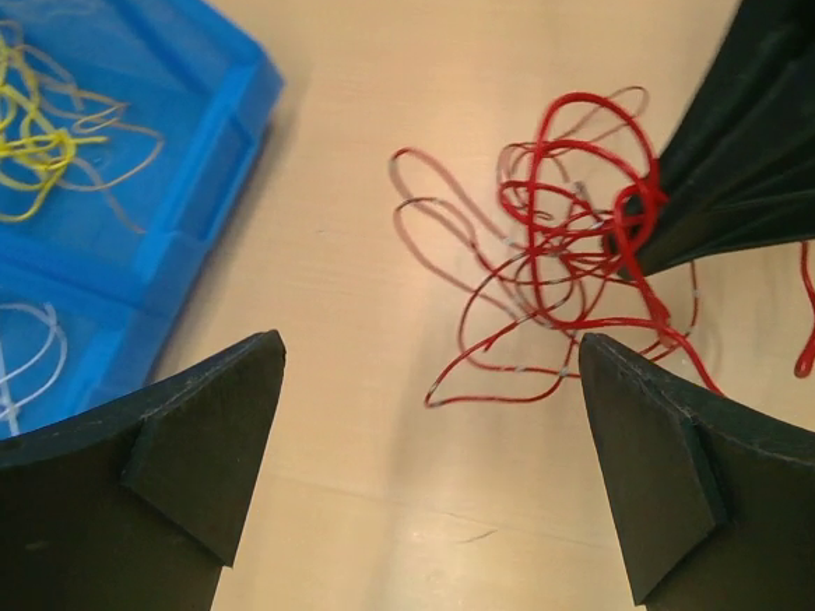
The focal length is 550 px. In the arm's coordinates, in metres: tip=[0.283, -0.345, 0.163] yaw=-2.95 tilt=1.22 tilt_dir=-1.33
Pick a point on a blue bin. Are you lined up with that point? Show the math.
Blue bin: pixel (137, 41)
Going straight down, the gripper lands at: (479, 401)
Gap right in the image ≈ -0.184 m
Gap up in the image ≈ 0.196 m
Image right, in the arm's axes = (cos(yaw), sin(yaw)) = (cos(-2.95), sin(-2.95)) = (-0.982, -0.190)
Image up, in the arm's axes = (-sin(yaw), cos(yaw)) = (0.190, -0.982)
Move = gap right * image right + gap up * image up = -0.184 * (-0.982, -0.190) + 0.196 * (0.190, -0.982) = (0.218, -0.158) m
New position = tip + move = (0.283, -0.345) + (0.218, -0.158) = (0.501, -0.503) m
Distance to move = sqrt(0.218^2 + (-0.158)^2) = 0.269 m
Lined up (within 0.02 m)? 0.269 >= 0.02, so no
